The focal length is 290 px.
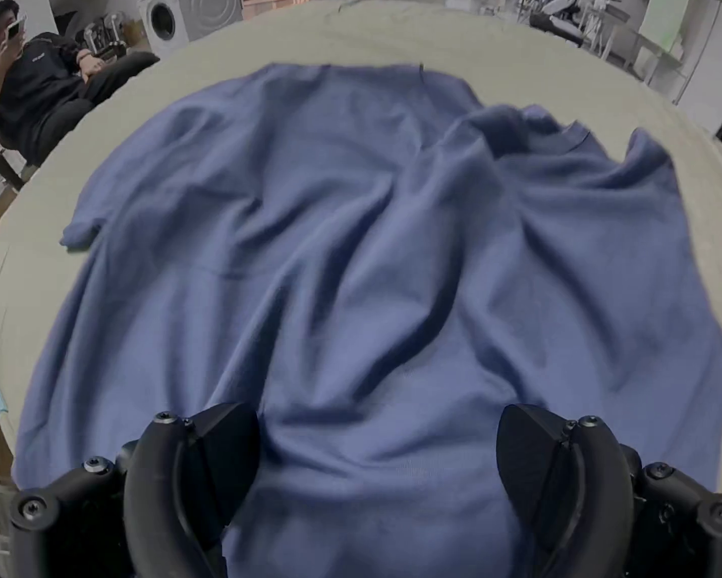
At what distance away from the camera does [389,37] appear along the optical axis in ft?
0.994

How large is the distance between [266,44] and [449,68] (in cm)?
28.2

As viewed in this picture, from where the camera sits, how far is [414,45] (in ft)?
0.930

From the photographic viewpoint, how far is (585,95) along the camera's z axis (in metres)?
0.243

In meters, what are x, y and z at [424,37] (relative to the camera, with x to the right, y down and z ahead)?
(0.087, -0.368, 0.307)

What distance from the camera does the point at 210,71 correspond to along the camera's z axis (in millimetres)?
278

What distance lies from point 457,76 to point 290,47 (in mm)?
236

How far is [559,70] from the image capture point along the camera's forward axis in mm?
284

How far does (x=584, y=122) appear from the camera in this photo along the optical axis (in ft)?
0.661

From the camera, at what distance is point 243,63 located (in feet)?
0.906

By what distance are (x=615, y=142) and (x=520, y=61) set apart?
0.655 feet

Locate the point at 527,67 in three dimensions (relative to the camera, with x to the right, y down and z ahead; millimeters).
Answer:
(224, -303, 269)

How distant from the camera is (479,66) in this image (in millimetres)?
252

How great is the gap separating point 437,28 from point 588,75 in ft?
0.940

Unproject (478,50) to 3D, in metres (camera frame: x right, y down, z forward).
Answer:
(0.161, -0.336, 0.288)

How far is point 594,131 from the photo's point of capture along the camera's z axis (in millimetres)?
196
